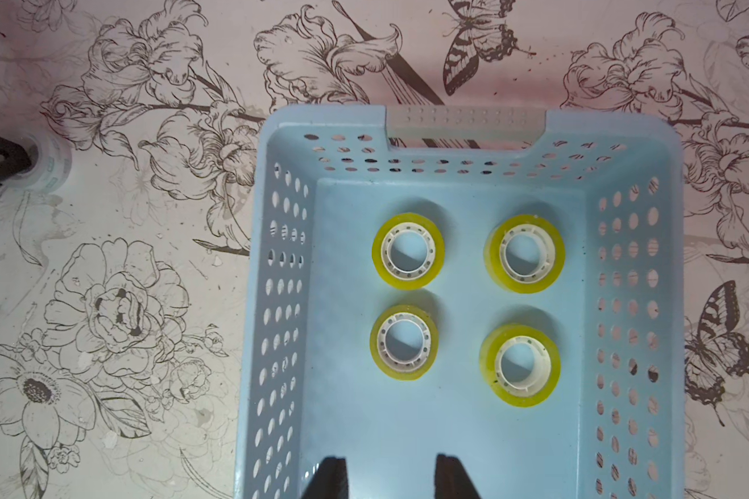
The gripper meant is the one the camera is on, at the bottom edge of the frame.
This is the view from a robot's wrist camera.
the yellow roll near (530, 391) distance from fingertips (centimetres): 18
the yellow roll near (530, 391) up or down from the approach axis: down
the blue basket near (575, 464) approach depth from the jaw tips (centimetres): 11
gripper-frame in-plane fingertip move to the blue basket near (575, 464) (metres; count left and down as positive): (-0.12, 0.14)
